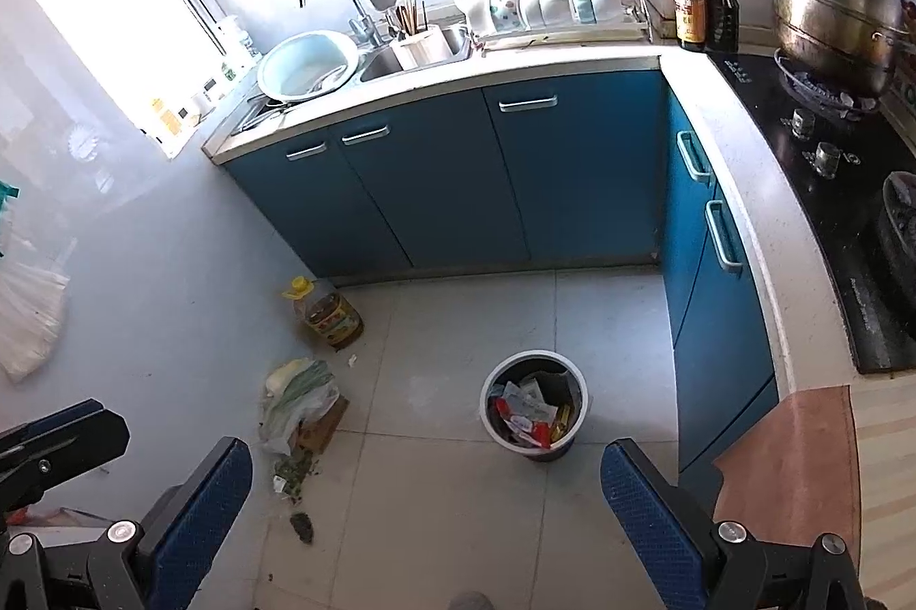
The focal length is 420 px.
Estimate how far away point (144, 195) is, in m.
0.868
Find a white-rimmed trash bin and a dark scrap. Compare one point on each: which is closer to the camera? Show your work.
White-rimmed trash bin: at (484, 398), depth ≈ 94.0 cm
Dark scrap: at (301, 527), depth ≈ 115.6 cm
Compare the depths: 94.0 < 115.6
Answer: white-rimmed trash bin
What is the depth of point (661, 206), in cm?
99.0
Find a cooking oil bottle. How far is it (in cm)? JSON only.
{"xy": [330, 314], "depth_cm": 137.7}
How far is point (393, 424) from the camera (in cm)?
127.3
